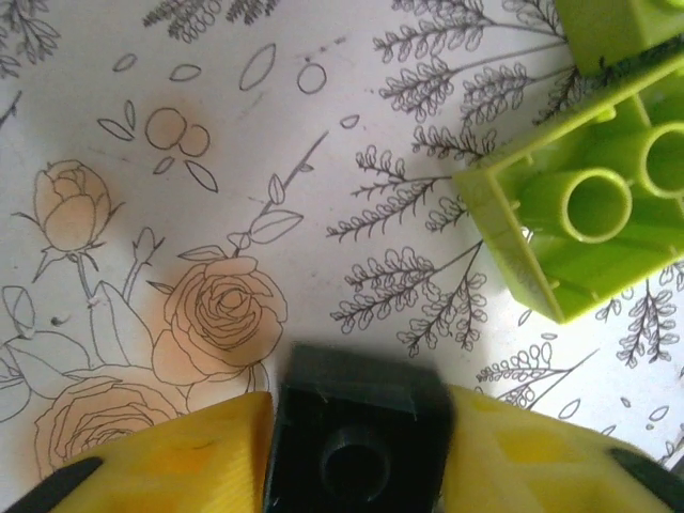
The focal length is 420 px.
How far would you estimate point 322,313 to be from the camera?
94mm

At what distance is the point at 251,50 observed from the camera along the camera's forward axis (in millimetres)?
85

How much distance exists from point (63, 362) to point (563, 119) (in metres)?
0.115

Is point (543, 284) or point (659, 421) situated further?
point (659, 421)

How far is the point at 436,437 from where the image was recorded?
0.077 metres

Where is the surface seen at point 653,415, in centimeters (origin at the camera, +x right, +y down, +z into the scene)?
(7.6, 3.9, 10.2)

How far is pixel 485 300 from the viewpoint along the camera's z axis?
9.6 cm

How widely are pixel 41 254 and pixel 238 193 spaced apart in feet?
0.146

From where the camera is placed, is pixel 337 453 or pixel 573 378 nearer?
pixel 337 453

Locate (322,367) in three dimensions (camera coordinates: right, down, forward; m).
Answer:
(-0.005, 0.023, 0.087)

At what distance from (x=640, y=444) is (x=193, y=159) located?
12.7cm

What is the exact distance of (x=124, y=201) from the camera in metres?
0.088

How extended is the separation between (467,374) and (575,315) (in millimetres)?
33

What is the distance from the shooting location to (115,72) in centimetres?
8.4

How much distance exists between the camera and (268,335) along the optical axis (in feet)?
0.309

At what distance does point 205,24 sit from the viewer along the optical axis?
0.276 feet
